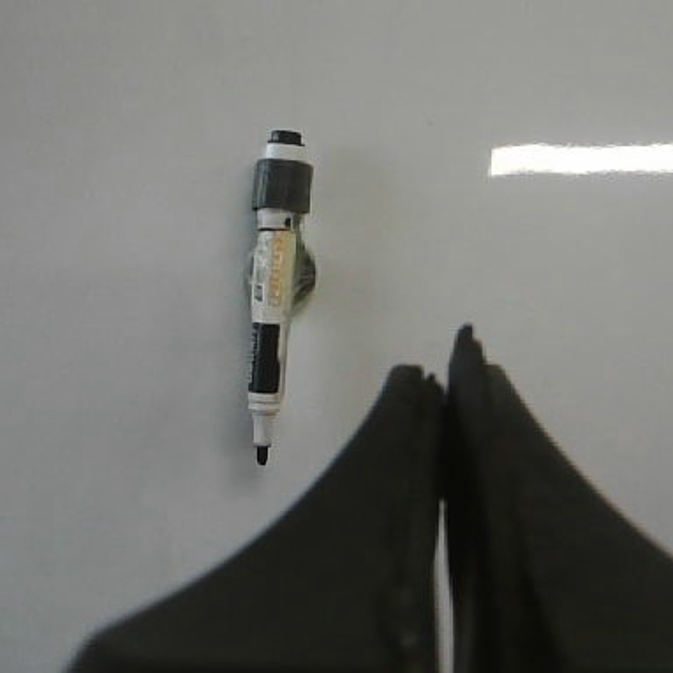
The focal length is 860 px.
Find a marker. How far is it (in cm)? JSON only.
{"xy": [282, 175], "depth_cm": 35.0}
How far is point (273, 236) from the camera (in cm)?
35.3
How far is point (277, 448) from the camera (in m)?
0.379
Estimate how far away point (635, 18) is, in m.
0.374
